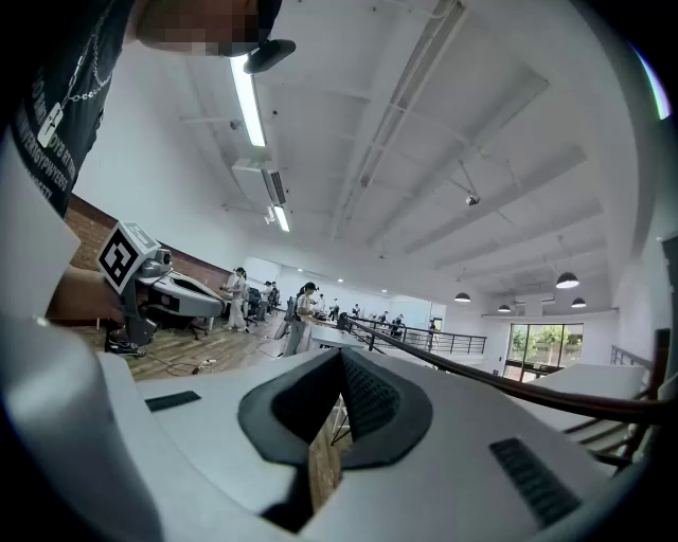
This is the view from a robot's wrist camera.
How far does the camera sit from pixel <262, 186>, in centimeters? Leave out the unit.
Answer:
241.5
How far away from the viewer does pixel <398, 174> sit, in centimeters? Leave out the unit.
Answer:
257.3
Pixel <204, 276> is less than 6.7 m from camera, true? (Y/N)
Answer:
Y.
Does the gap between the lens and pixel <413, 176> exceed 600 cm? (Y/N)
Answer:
N.
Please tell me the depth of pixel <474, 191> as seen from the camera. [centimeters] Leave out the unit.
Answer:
180.8
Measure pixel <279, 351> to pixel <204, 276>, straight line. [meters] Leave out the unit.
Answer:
2.699
